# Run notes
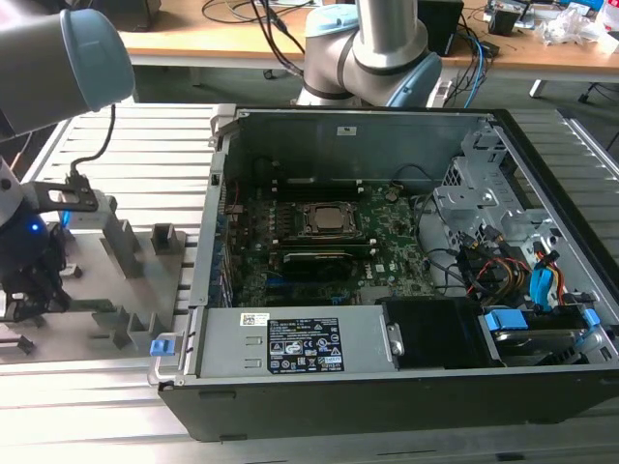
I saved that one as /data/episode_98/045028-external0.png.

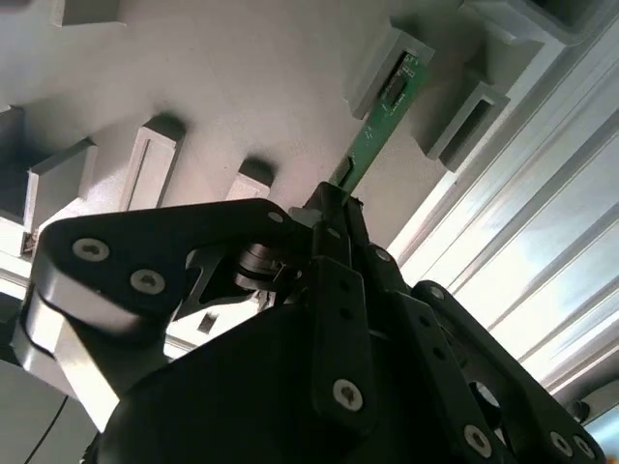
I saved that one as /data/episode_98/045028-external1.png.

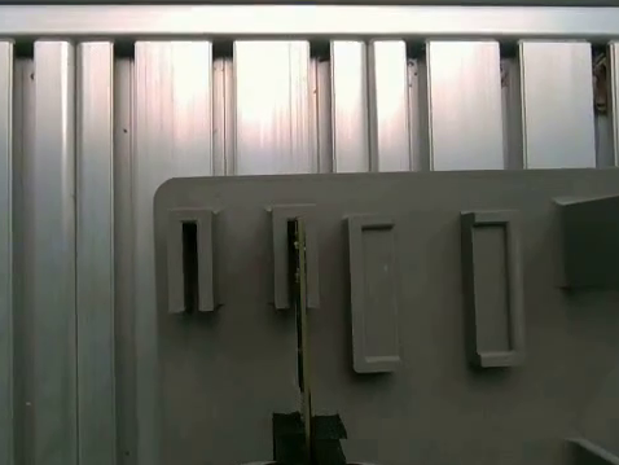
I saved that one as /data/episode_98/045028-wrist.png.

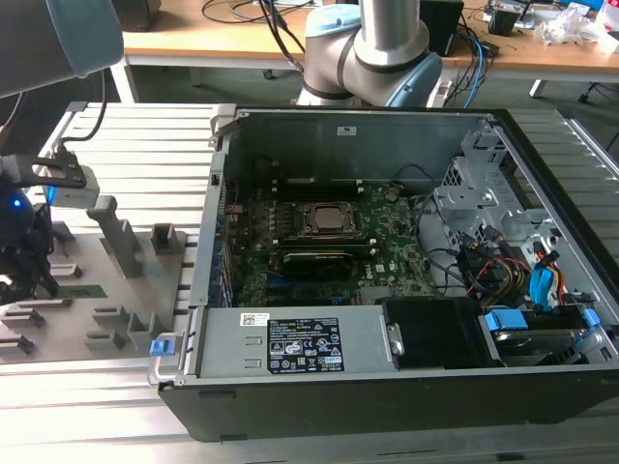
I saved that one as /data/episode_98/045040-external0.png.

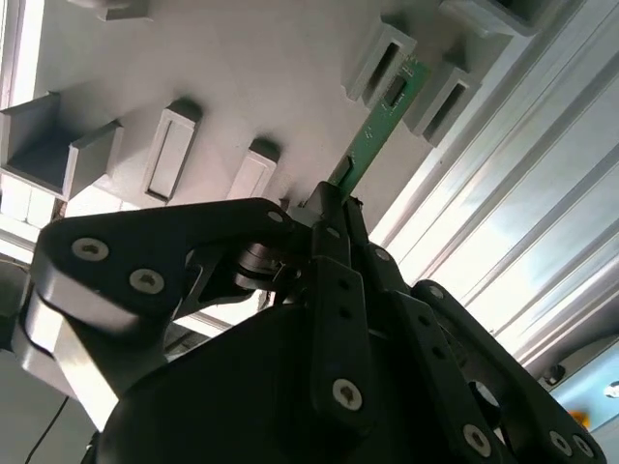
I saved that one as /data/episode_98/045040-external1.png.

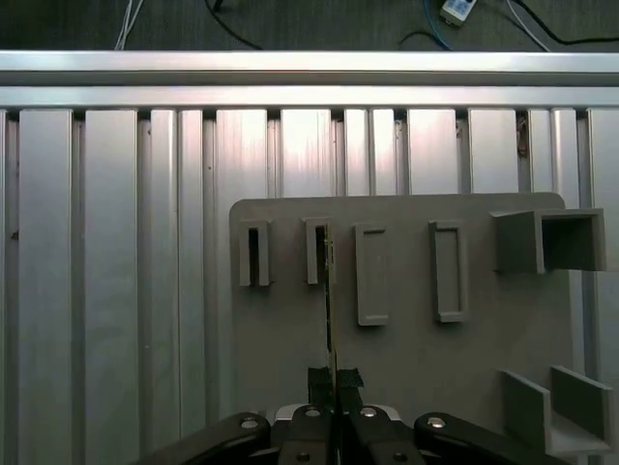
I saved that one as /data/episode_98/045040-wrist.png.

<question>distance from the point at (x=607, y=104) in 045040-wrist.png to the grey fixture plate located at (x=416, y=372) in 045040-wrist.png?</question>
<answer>213 millimeters</answer>
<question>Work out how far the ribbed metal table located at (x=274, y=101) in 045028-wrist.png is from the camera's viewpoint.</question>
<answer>210 millimeters</answer>
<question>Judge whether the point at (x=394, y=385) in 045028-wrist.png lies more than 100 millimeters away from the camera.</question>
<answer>Yes</answer>
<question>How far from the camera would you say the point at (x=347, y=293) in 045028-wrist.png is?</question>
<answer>199 millimeters</answer>
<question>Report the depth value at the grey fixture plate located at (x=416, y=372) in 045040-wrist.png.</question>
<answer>229 millimeters</answer>
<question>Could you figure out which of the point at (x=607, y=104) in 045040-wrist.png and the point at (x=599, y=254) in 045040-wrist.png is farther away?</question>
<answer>The point at (x=607, y=104) in 045040-wrist.png</answer>
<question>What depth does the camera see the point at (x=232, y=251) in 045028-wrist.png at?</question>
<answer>197 millimeters</answer>
